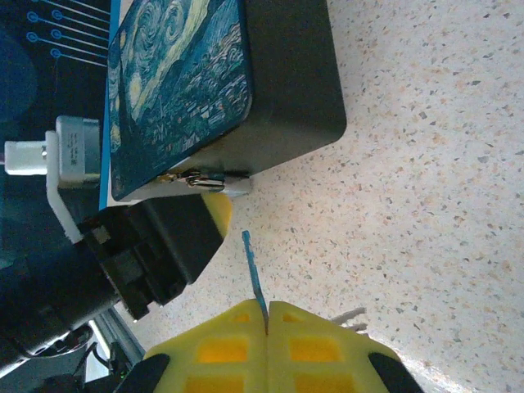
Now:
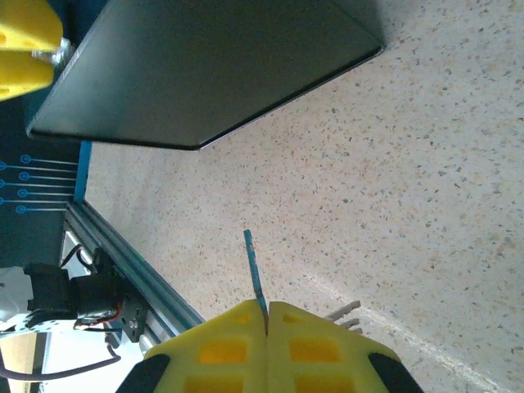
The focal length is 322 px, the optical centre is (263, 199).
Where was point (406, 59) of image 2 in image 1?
[349, 183]
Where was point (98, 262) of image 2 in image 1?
[114, 358]
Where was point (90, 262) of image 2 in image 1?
[107, 357]
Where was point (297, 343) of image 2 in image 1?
on the gripper
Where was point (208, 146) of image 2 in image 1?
hidden
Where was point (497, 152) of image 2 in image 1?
[450, 294]
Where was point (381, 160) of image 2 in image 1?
[340, 288]
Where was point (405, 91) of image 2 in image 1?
[353, 216]
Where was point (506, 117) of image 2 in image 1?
[452, 256]
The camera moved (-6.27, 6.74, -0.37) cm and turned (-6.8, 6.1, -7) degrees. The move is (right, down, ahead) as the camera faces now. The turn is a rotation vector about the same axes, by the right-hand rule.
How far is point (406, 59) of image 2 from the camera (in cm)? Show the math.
In image 1: (349, 183)
Lens distortion: small
With the camera's turn undone = (349, 183) rotated by (6.8, -6.1, 7) degrees = (318, 154)
Parallax in y = 154 - 59 = 95 px
Pixels from centre = 154 - 199 = -45 px
Depth = (focal length * move down - pixels from centre * move ahead) / parallax = (322 * 6.74 - (-45) * (-0.37)) / 95 = (2170.28 - 16.65) / 95 = 2153.63 / 95 = 22.7 cm
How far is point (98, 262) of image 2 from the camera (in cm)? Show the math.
In image 1: (114, 358)
Lens distortion: small
With the camera's turn undone = (114, 358) rotated by (6.8, -6.1, 7) degrees = (62, 300)
Parallax in y = 300 - 262 = 38 px
Pixels from centre = 300 - 199 = 101 px
Depth = (focal length * move down - pixels from centre * move ahead) / parallax = (322 * 6.74 - 101 * (-0.37)) / 38 = (2170.28 - (-37.37)) / 38 = 2207.65 / 38 = 58.1 cm
